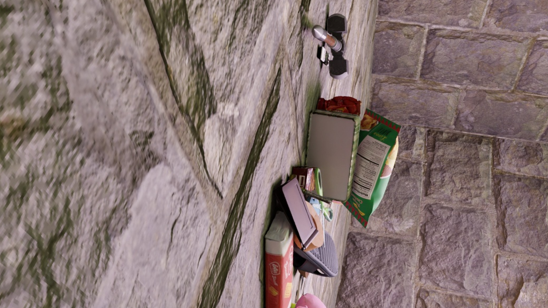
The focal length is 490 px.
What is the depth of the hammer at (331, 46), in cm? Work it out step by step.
Edge pixels: (332, 14), (334, 78)
Actual size across the view ≈ 13.7 cm
Size in the image = √((334 - 332)² + (78 - 14)²) = 64 px
Depth = focal length · actual size / size in the image = 490 · 13.7 / 64 = 104.9 cm
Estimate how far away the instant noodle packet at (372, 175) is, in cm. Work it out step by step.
Edge pixels: (383, 116), (361, 223)
Actual size across the view ≈ 26.9 cm
Size in the image = √((383 - 361)² + (223 - 116)²) = 109 px
Depth = focal length · actual size / size in the image = 490 · 26.9 / 109 = 120.9 cm
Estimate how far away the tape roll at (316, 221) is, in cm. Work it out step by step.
Edge pixels: (311, 205), (297, 247)
Actual size across the view ≈ 8.5 cm
Size in the image = √((311 - 297)² + (247 - 205)²) = 44 px
Depth = focal length · actual size / size in the image = 490 · 8.5 / 44 = 94.7 cm
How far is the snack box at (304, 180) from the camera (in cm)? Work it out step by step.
Edge pixels: (291, 173), (320, 174)
Actual size across the view ≈ 6.3 cm
Size in the image = √((320 - 291)² + (174 - 173)²) = 29 px
Depth = focal length · actual size / size in the image = 490 · 6.3 / 29 = 106.4 cm
